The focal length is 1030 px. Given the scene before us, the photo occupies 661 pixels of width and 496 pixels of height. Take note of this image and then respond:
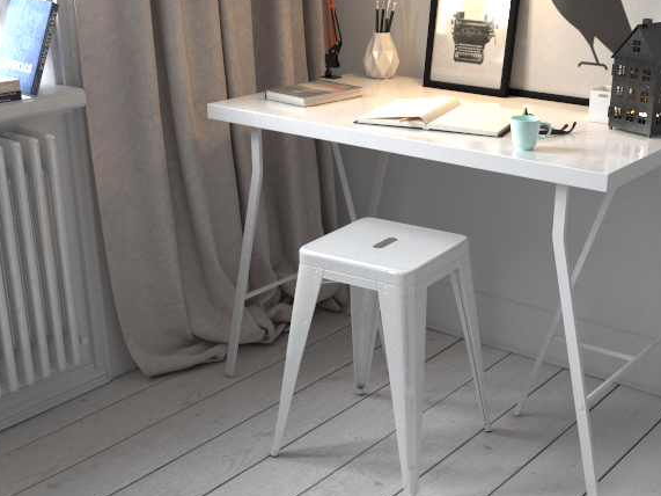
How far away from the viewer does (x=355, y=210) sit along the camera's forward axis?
3.30 meters

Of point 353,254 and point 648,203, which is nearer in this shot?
point 353,254

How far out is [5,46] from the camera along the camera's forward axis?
255cm

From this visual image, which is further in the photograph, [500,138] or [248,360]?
[248,360]

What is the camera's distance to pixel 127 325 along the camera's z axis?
2853 mm

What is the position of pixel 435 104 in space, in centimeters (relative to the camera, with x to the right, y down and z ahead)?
(25, -34, 247)

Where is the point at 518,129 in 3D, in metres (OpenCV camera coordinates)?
(0.39, -0.25, 2.14)

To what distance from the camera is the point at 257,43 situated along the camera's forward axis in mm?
3009

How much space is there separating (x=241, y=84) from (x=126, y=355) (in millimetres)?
827

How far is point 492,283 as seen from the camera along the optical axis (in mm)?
3036

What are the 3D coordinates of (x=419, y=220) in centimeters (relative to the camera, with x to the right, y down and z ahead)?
(27, -8, 315)

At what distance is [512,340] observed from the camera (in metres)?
3.04

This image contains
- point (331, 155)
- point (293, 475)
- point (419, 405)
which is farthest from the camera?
point (331, 155)

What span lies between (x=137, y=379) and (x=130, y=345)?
0.11 meters

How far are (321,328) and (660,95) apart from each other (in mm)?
1322

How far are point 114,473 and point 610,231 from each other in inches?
56.3

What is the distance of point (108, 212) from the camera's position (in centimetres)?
273

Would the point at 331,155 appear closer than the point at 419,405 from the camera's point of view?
No

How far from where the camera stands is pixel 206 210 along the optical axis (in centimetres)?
281

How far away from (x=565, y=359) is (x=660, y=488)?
67 cm

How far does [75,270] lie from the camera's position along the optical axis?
9.10 feet

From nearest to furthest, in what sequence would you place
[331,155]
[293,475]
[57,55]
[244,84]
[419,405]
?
1. [419,405]
2. [293,475]
3. [57,55]
4. [244,84]
5. [331,155]

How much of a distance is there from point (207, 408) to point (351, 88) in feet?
3.02
